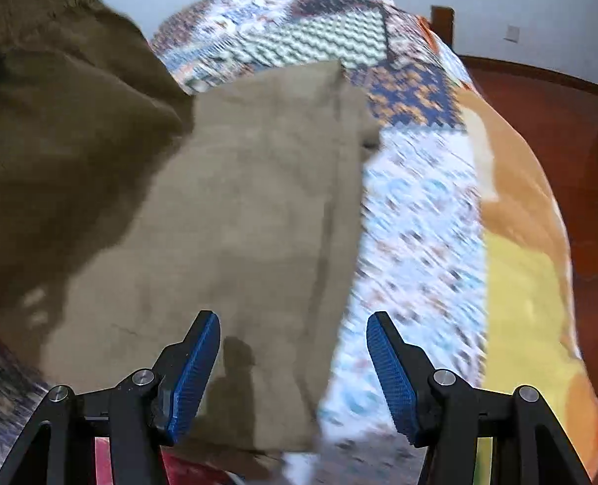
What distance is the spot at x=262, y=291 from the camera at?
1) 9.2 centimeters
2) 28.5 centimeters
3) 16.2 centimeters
3)

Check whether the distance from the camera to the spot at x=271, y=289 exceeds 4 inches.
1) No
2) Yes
2)

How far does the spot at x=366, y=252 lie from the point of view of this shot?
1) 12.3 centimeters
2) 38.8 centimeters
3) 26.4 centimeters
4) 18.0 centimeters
4)

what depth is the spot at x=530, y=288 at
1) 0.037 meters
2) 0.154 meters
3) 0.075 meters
2)

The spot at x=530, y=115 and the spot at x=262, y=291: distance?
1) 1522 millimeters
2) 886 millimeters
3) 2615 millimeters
1)

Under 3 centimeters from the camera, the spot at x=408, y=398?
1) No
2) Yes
1)

